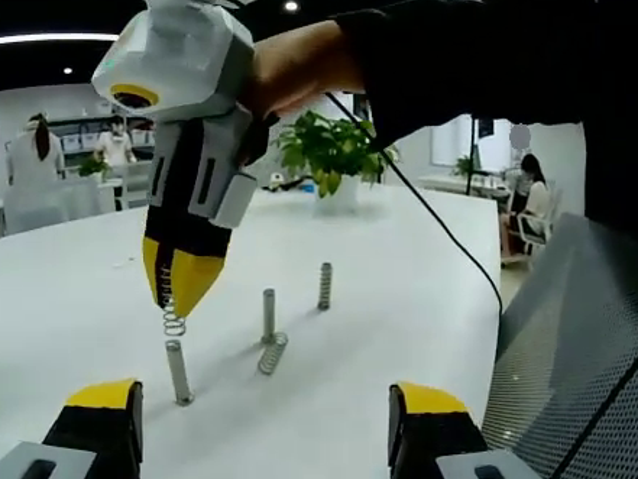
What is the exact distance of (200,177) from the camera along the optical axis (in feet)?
0.534

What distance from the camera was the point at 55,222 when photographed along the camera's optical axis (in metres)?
0.870

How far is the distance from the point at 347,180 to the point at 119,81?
2.933 feet

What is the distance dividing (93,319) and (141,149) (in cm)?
533.5

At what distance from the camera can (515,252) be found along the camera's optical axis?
3030mm

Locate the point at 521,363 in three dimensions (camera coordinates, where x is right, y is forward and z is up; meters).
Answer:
(0.216, 0.247, -0.124)

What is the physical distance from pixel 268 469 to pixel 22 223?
125.0 centimetres

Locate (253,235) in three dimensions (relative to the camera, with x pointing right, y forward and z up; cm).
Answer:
(-15.4, 71.4, 1.0)

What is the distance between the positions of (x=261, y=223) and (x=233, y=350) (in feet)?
1.912

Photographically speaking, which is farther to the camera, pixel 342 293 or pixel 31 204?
pixel 31 204

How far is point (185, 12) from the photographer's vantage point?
0.101 meters

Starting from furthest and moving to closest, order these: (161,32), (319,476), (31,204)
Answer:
1. (31,204)
2. (319,476)
3. (161,32)

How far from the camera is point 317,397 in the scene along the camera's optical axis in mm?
229

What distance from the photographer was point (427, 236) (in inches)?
29.83

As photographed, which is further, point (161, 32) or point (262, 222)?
point (262, 222)

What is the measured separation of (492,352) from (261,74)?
13.40 inches

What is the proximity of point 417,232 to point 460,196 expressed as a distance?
1.193m

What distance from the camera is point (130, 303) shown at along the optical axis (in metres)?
0.348

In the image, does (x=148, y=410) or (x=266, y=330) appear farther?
(x=266, y=330)

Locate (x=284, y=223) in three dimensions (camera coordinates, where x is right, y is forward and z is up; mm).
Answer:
(-96, 845, 44)

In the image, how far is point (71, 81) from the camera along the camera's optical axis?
3.574m

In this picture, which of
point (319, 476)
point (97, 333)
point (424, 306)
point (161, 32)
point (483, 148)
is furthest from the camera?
point (483, 148)

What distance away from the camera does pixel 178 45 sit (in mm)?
112
